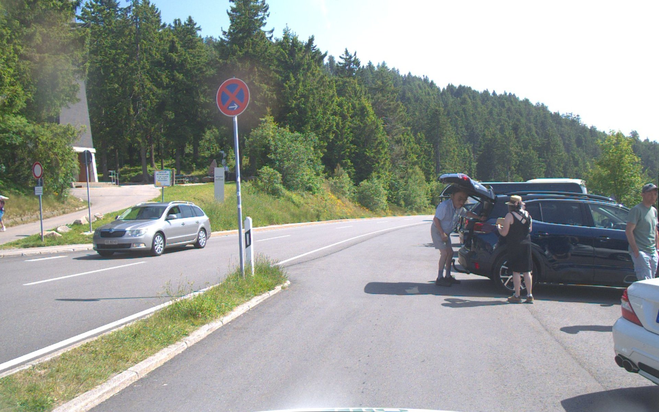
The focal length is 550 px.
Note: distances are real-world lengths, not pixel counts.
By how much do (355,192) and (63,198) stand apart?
44357 mm

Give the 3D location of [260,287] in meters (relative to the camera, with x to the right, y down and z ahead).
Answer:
(-1.16, 1.26, 8.67)

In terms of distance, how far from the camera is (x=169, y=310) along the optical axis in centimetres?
679

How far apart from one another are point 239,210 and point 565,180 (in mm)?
29098

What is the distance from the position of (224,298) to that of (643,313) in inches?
196

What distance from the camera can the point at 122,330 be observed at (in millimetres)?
5971

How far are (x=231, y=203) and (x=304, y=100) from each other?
90.1 feet

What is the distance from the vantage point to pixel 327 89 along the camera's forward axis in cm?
6375

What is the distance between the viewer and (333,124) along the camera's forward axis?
233 feet

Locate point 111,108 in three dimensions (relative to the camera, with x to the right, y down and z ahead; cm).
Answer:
(-2522, -1011, 6265)

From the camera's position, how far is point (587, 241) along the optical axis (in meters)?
9.07

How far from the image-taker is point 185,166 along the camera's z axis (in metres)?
79.8

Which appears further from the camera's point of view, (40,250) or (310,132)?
(310,132)

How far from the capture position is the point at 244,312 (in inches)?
289

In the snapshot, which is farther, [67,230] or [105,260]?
[67,230]

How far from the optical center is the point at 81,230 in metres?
22.8

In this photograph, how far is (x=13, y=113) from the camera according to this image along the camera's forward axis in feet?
69.3

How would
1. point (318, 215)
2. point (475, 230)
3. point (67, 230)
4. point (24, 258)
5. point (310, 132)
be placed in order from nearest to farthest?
1. point (475, 230)
2. point (24, 258)
3. point (67, 230)
4. point (318, 215)
5. point (310, 132)

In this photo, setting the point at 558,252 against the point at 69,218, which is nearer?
the point at 558,252

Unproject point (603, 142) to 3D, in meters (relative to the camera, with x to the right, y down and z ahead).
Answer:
(11.32, -2.41, 23.32)

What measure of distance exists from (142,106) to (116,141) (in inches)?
199

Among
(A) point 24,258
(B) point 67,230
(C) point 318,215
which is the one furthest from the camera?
(C) point 318,215

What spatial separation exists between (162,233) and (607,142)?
61.3 feet
